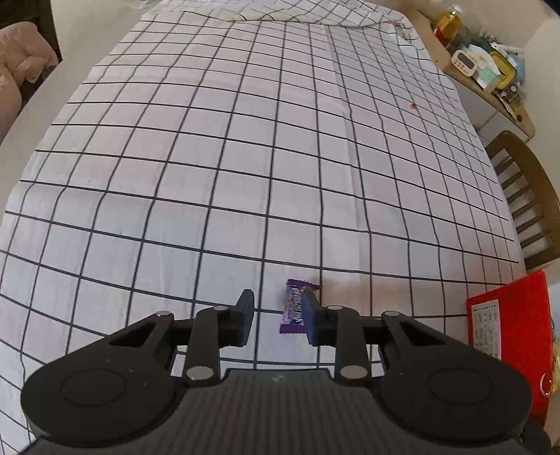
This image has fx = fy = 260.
Need depth of the spot at pixel column 178, row 96 from the camera.
Roughly 9.9 in from the viewpoint.
Which is nearer to us in this shot, the spot at pixel column 154, row 106 or the spot at pixel column 245, row 21?
The spot at pixel column 154, row 106 is nearer the lens.
What depth would a depth sensor at the camera report for the spot at pixel column 76, row 194?
7.2 in, roughly.
